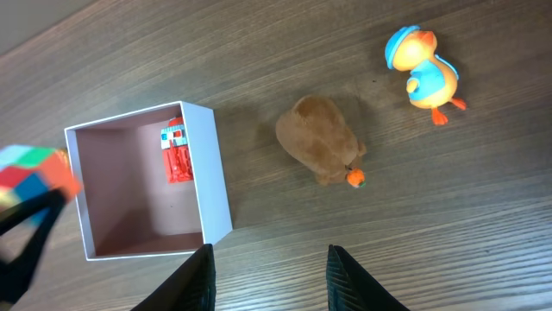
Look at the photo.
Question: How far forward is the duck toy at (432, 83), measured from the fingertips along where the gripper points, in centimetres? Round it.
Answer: 25 centimetres.

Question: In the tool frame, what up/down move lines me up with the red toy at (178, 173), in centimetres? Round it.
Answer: Down: 11 centimetres.

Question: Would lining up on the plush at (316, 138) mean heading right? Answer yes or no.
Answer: Yes.

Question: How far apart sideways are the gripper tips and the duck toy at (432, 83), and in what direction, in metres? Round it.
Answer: Right: 0.18 metres.

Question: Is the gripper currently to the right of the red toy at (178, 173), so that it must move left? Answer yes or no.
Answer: Yes.

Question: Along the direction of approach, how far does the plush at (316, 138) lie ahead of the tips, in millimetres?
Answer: 223 millimetres.

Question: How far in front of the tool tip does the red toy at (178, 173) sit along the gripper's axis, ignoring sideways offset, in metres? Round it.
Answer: 0.26 metres.

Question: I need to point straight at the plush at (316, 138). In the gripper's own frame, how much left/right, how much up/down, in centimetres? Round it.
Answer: Right: 5 centimetres, then down: 4 centimetres.

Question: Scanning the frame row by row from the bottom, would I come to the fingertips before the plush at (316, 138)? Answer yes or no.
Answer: Yes.

